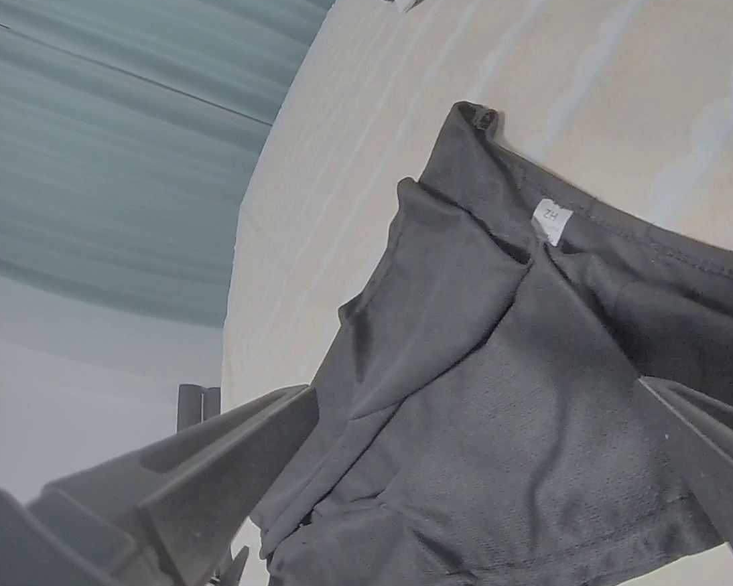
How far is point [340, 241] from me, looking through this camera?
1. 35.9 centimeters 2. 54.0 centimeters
1
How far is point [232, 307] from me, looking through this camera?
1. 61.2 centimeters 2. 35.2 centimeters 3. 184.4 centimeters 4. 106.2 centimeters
4
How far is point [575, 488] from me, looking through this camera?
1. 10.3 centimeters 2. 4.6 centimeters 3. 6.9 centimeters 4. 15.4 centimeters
1
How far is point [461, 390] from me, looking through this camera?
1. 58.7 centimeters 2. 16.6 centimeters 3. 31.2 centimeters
2
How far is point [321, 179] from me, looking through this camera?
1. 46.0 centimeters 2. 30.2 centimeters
1
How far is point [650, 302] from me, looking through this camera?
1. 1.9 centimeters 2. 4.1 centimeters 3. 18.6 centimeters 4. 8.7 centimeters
4
